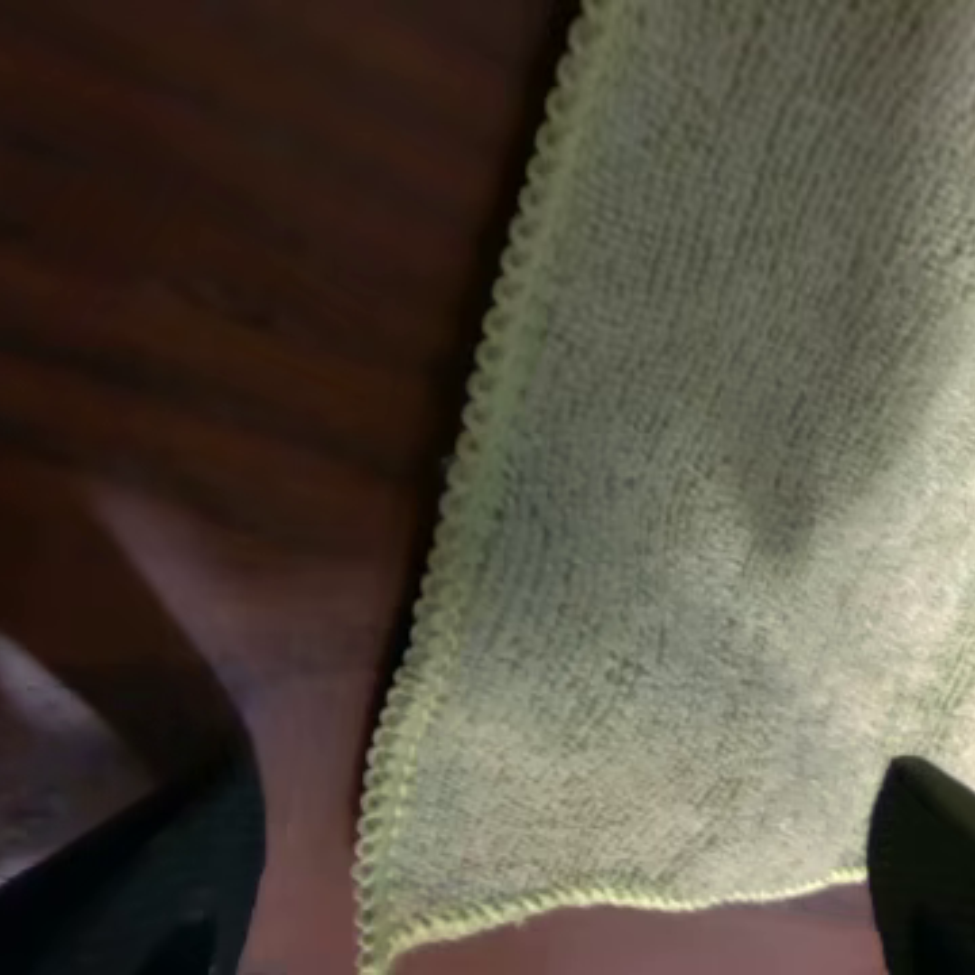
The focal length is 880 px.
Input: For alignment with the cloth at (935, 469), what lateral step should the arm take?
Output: right by 5.6 cm
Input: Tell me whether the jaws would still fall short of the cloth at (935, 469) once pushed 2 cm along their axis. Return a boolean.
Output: true
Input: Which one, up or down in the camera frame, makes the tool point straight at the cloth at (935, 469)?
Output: up
